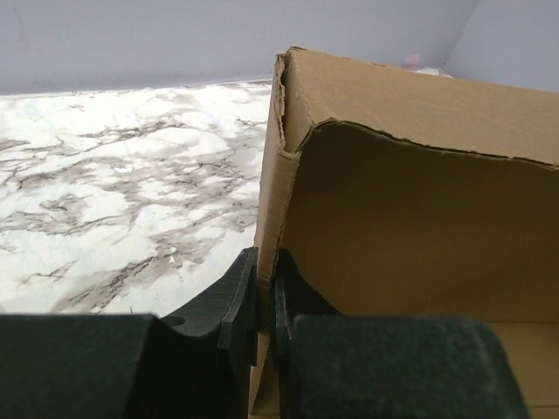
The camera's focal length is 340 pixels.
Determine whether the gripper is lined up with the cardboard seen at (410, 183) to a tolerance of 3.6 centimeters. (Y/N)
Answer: N.
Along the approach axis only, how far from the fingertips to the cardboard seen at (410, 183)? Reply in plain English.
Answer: Ignoring sideways offset, the cardboard seen at (410, 183) is ahead of the fingertips along the gripper's axis by 3.5 centimeters.
